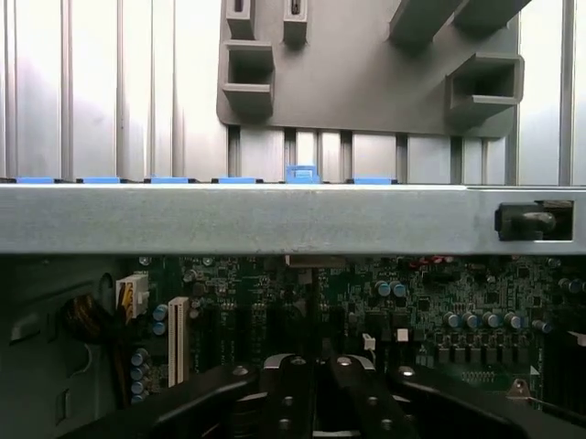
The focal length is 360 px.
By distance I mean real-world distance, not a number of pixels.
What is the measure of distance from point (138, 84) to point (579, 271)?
1.080 feet

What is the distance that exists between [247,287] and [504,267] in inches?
6.79

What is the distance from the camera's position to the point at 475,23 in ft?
0.828

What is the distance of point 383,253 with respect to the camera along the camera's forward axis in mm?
89

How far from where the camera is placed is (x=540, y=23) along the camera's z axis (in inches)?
10.18

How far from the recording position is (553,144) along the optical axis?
25.8 cm

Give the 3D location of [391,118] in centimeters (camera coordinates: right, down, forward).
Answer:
(7.0, -7.5, 25.4)

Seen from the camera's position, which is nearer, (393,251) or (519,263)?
(393,251)

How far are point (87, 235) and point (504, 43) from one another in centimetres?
29.5

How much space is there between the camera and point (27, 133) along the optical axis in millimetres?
251

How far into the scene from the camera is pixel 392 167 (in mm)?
257

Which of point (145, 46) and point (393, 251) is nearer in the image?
point (393, 251)

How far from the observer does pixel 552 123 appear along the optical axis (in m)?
0.258

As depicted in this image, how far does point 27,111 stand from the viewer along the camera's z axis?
251 mm

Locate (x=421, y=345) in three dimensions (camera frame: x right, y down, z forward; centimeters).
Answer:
(8.1, 7.6, 22.4)

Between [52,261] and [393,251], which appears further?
[52,261]

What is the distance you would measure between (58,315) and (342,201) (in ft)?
0.536

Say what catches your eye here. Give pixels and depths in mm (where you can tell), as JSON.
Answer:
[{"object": "case side wall", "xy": [274, 220], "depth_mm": 87}, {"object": "gpu", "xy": [317, 306]}]
